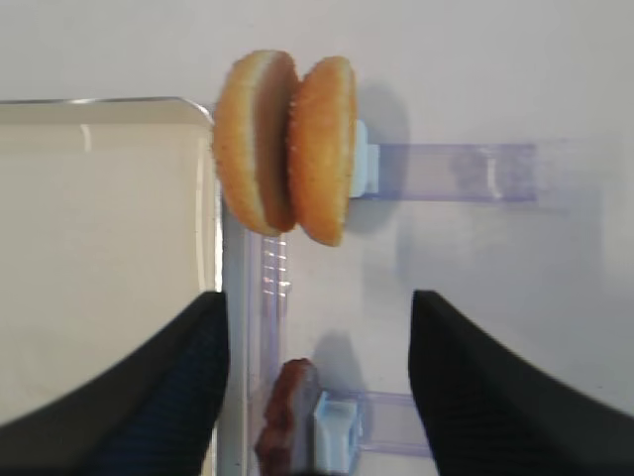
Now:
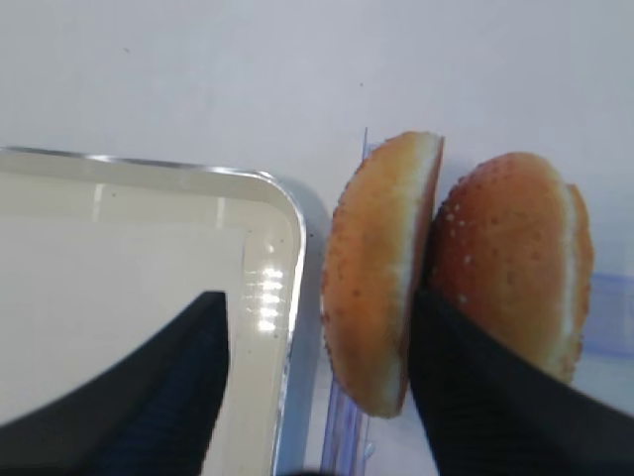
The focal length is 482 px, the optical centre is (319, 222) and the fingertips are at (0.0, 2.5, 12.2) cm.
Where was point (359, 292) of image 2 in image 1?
[226, 147]
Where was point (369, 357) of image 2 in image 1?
[239, 185]
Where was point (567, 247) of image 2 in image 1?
[340, 105]
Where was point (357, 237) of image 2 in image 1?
[223, 116]
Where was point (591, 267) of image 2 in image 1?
[356, 115]
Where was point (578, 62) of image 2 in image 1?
out of view
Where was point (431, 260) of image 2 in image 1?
[284, 129]
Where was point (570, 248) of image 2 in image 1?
[342, 105]
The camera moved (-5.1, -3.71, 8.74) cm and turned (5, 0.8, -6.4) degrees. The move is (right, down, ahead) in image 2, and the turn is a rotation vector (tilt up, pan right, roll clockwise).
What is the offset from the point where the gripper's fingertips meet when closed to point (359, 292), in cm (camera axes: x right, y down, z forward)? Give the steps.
Match in image 1: (226, 147)
Lens distortion: small
Without the rotation = (226, 147) rotated by (-5, -0.8, 6.4) degrees = (227, 179)
Parallax in x = 227 - 359 = -132 px
Pixels from centre = 227 - 319 = -92 px
Depth = (focal length * move right - pixels from centre * move ahead) / parallax = (482 * (-5.1) - (-92) * 8.74) / (-132) = (-2458.2 - (-804.08)) / (-132) = -1654.12 / (-132) = 12.5 cm
Right of the camera = (x - centre x) * depth / focal length = (359 - 319) * 12.5 / 482 = 1.0 cm
Down from the camera = (y - centre y) * depth / focal length = (292 - 222) * 12.5 / 482 = 1.8 cm
Offset = (right, down, depth) - fingertips = (1.0, 1.8, 12.5) - (0.0, 2.5, 12.2) = (1.0, -0.7, 0.3) cm
Would the fingertips close on that exact spot? maybe
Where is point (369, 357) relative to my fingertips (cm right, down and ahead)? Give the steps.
Match in image 1: (239, 185)
Lens distortion: small
Without the rotation = (239, 185) rotated by (-5, -0.8, 6.4) degrees = (235, 218)
Parallax in y = 218 - 357 = -139 px
Pixels from centre = 218 - 222 = -4 px
Depth = (focal length * move down - pixels from centre * move ahead) / parallax = (482 * (-3.71) - (-4) * 8.74) / (-139) = (-1788.22 - (-34.96)) / (-139) = -1753.26 / (-139) = 12.6 cm
Right of the camera = (x - centre x) * depth / focal length = (369 - 319) * 12.6 / 482 = 1.3 cm
Down from the camera = (y - centre y) * depth / focal length = (357 - 222) * 12.6 / 482 = 3.5 cm
Offset = (right, down, depth) - fingertips = (1.3, 3.5, 12.6) - (0.0, 2.5, 12.2) = (1.3, 1.0, 0.4) cm
Would the fingertips close on that exact spot? maybe
